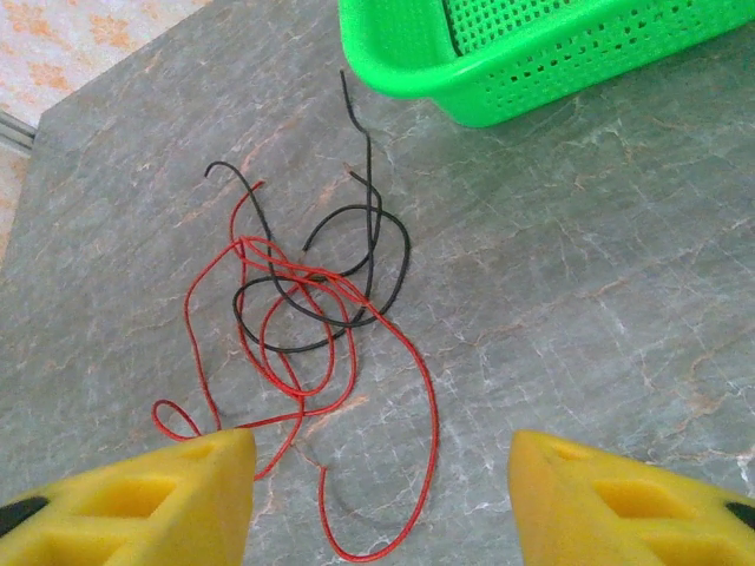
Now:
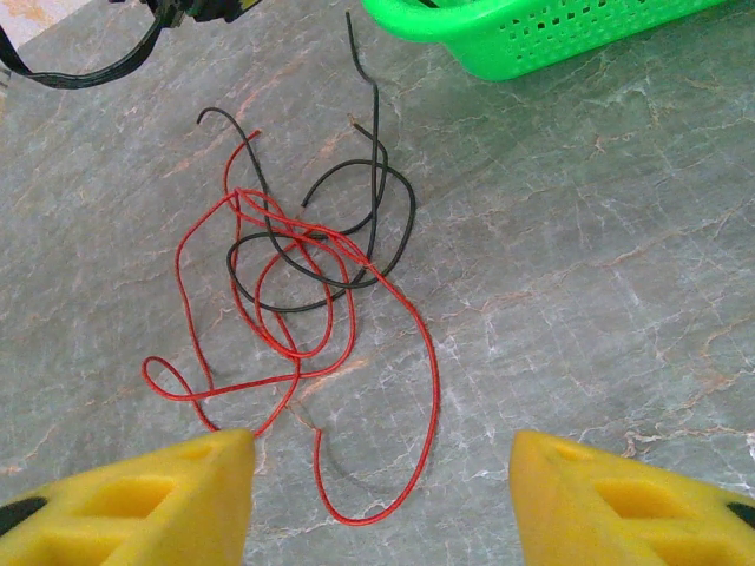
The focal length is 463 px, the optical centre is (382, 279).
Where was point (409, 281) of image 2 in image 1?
[406, 318]
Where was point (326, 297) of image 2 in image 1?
[327, 337]
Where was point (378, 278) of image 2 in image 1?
[376, 317]
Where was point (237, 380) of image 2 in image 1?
[244, 420]
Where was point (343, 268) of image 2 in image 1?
[343, 308]
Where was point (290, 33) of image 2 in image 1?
[290, 90]
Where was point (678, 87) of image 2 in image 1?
[648, 127]
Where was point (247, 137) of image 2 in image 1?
[251, 187]
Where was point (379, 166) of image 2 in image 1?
[374, 210]
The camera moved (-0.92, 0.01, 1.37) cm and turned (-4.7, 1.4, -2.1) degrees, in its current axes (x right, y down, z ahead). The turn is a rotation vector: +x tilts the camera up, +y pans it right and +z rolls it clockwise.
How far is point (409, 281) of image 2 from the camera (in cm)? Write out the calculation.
In image 1: (406, 318)
Lens distortion: small
Without the rotation = (406, 318) rotated by (4.7, -1.4, 2.1) degrees = (394, 281)
Shift in x = 394 − 409 = -15 px
Pixels from centre = 394 − 382 = 12 px
Depth = (focal length × move right − pixels from centre × move ahead) / shift = (463 × (-0.92) − 12 × 1.37) / (-15) = (-425.96 − 16.44) / (-15) = -442.4 / (-15) = 29.5 cm
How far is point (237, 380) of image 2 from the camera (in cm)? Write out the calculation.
In image 1: (244, 420)
Lens distortion: small
Without the rotation = (244, 420) rotated by (4.7, -1.4, 2.1) degrees = (230, 375)
Shift in x = 230 − 237 = -7 px, too small to triangulate
Estimated depth ≈ 34.0 cm
